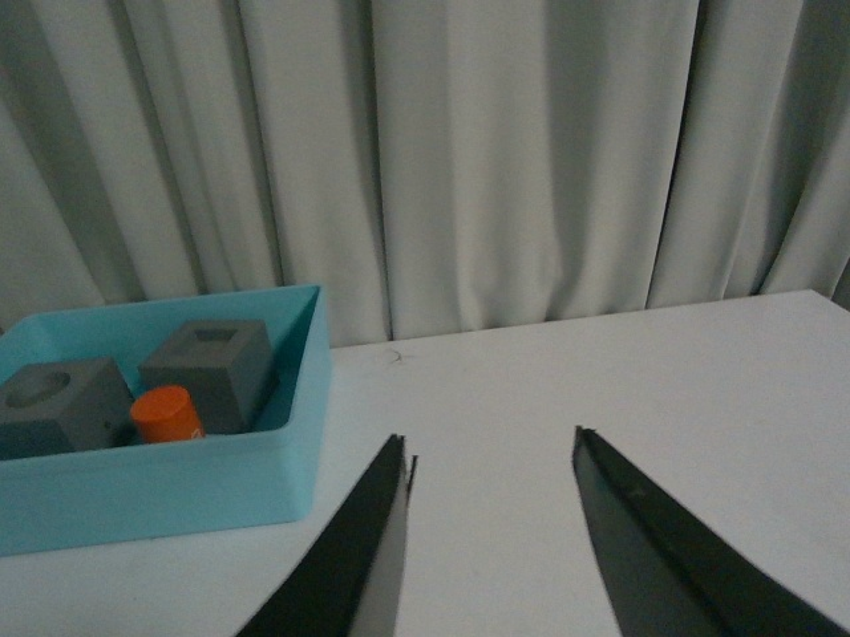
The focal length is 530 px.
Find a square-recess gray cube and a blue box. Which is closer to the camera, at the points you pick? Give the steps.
Square-recess gray cube: at (219, 358), depth ≈ 48.7 cm
Blue box: at (253, 478), depth ≈ 39.4 cm
Comparison: 39.4 < 48.7
Answer: blue box
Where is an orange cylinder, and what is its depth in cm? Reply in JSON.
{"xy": [164, 414], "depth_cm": 43.0}
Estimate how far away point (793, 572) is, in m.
0.368
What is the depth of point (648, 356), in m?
0.602
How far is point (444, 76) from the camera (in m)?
0.489
